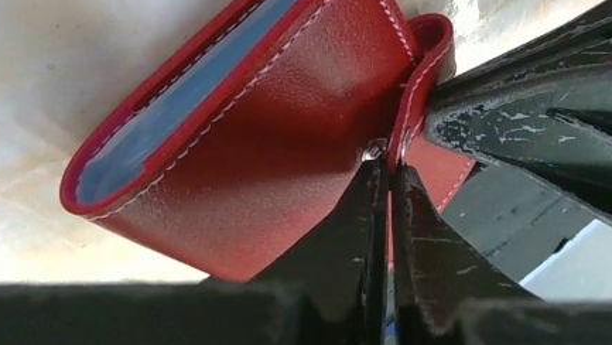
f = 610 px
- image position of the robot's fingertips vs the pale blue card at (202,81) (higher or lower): Lower.
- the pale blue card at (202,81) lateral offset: Left by 0.03 meters.
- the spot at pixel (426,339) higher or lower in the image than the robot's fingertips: Lower.
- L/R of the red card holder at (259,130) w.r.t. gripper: Left.
